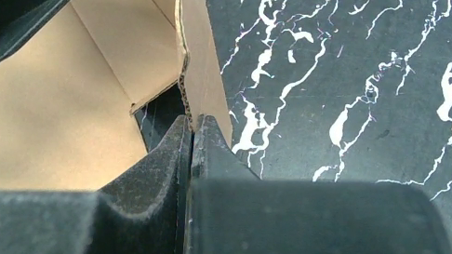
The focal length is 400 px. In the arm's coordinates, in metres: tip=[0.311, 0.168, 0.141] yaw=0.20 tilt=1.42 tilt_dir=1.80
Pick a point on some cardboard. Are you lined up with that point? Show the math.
Cardboard: at (38, 132)
Where the gripper would land, going straight down: (233, 205)
Gap right in the image ≈ -0.144 m
Gap up in the image ≈ 0.060 m
Image right, in the arm's axes = (cos(yaw), sin(yaw)) = (cos(0.20), sin(0.20)) = (0.980, 0.199)
Image up, in the arm's axes = (-sin(yaw), cos(yaw)) = (-0.199, 0.980)
Move = gap right × image right + gap up × image up = -0.144 × (0.980, 0.199) + 0.060 × (-0.199, 0.980) = (-0.153, 0.030) m
Target = tip + move = (0.311, 0.168) + (-0.153, 0.030) = (0.158, 0.198) m
Length of the move = √((-0.153)² + 0.030²) = 0.156 m
Lined up (within 0.02 m)? 0.156 ≥ 0.02, so no
